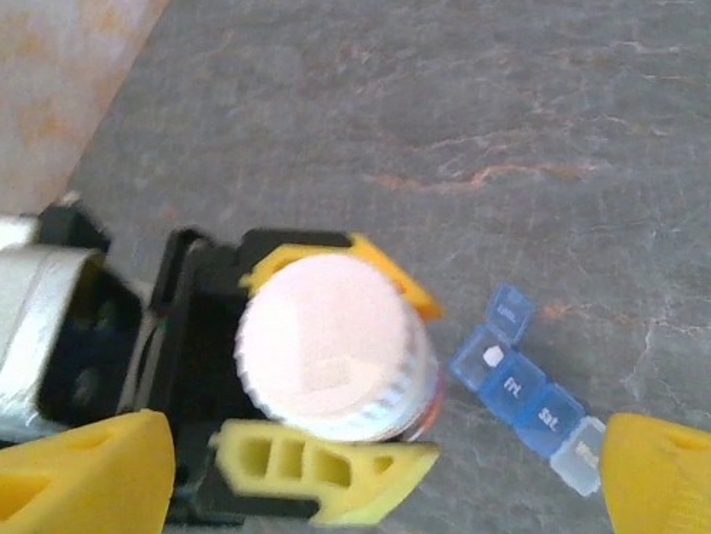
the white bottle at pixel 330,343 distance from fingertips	1.5 inches.
